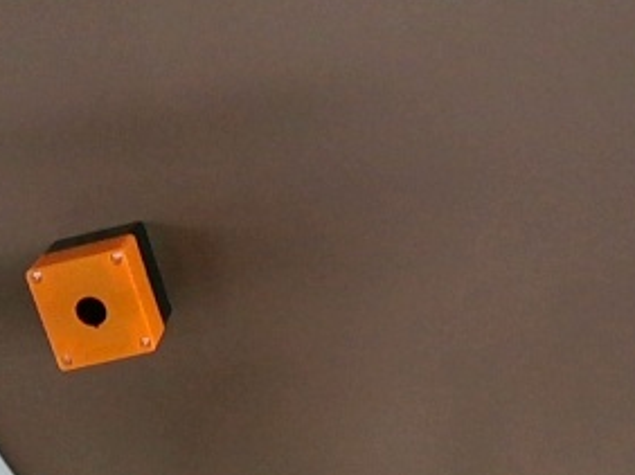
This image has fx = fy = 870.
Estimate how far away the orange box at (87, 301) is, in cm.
60.1
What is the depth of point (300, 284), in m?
0.659
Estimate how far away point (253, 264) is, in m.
0.656
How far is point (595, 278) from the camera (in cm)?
64.9
